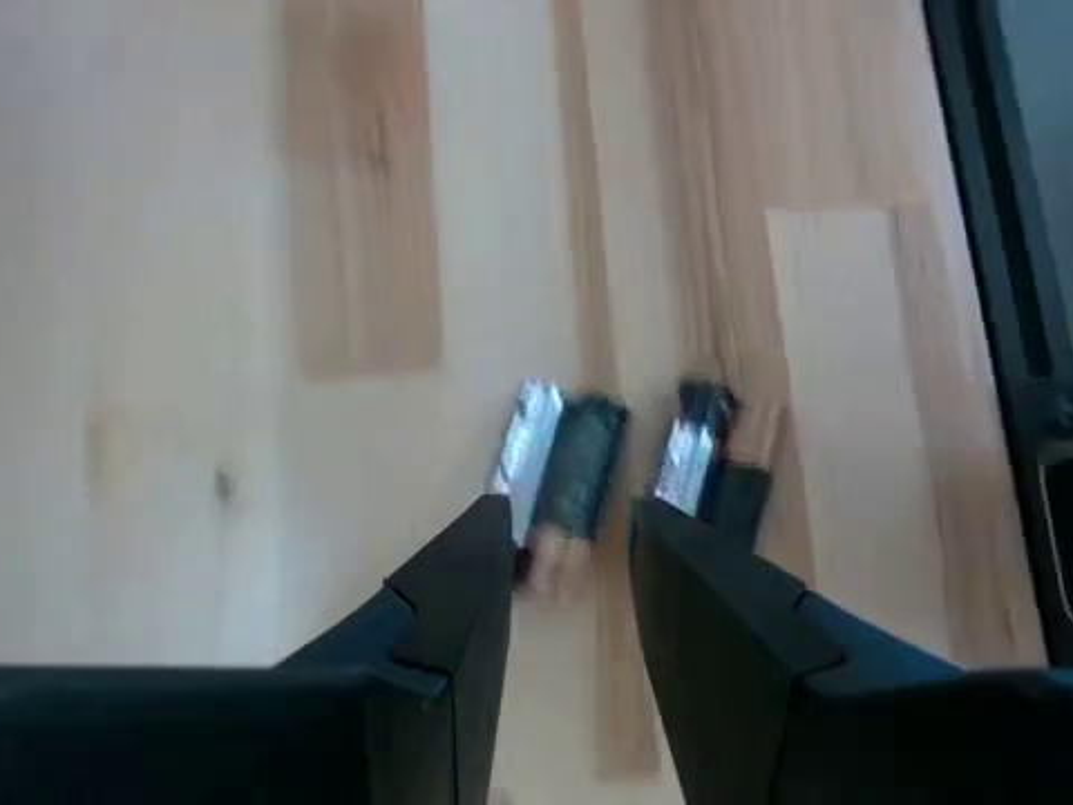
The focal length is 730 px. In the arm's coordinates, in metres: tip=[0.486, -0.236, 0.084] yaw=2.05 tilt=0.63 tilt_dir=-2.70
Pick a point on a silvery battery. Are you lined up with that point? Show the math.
Silvery battery: pixel (528, 443)
Going straight down, the gripper lands at: (547, 562)
Offset right in the image ≈ -0.004 m
Offset up in the image ≈ 0.026 m
Image right, in the arm's axes = (cos(yaw), sin(yaw)) = (cos(2.05), sin(2.05)) = (-0.461, 0.887)
Image up, in the arm's axes = (-sin(yaw), cos(yaw)) = (-0.887, -0.461)
Move = offset right × image right + offset up × image up = -0.004 × (-0.461, 0.887) + 0.026 × (-0.887, -0.461) = (-0.021, -0.016) m
Target = tip + move = (0.486, -0.236) + (-0.021, -0.016) = (0.465, -0.252) m
Length of the move = √((-0.021)² + (-0.016)²) = 0.026 m
Lined up (within 0.02 m)? 0.026 ≥ 0.02, so no
